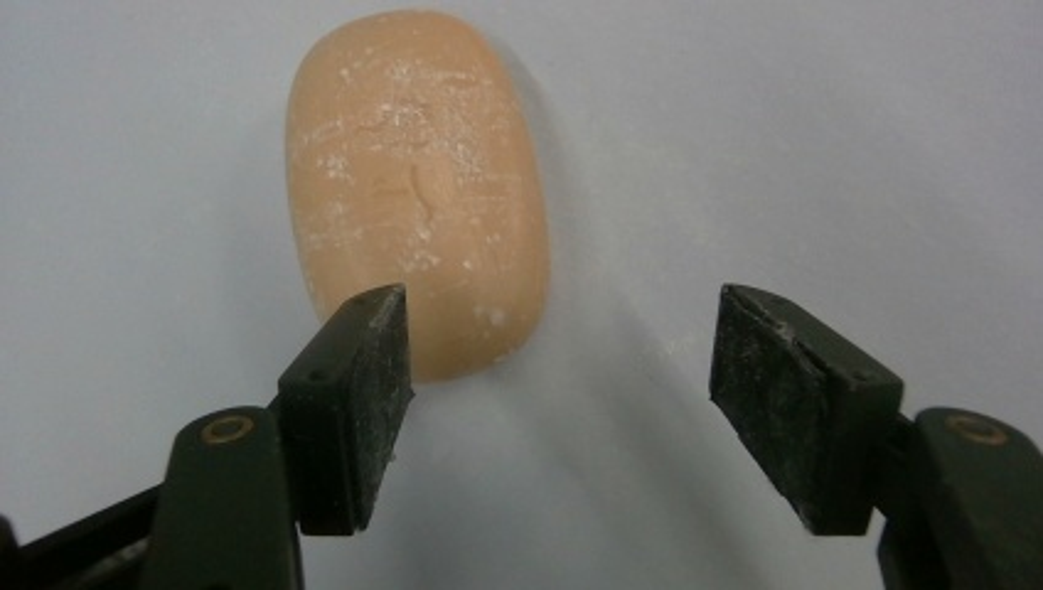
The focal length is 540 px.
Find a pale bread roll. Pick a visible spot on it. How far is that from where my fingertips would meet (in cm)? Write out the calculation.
Where the fingertips would meet: pixel (562, 335), depth ≈ 11.2 cm
Pale bread roll: pixel (416, 185), depth ≈ 11.4 cm
Forward = object depth − fingertip depth = 11.4 − 11.2 = 0.2 cm
Right of the fingertips ≈ -3.1 cm
Down from the fingertips ≈ -3.2 cm
Distance = √(forward² + right² + down²) = √(0.2² + (-3.1)² + (-3.2)²) = 4.5 cm
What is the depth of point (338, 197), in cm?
11.6
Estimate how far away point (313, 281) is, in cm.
11.7
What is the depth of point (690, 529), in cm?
12.2
